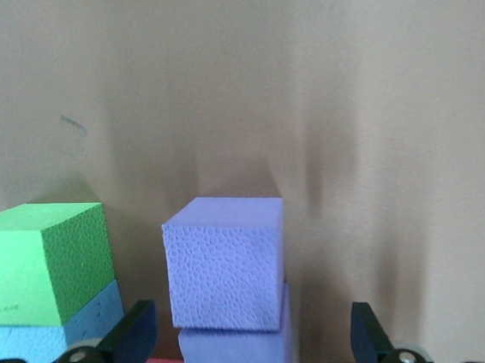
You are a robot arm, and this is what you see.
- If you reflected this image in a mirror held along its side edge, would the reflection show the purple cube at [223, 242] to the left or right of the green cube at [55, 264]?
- Left
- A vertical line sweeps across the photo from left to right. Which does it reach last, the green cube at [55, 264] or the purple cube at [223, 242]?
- The purple cube
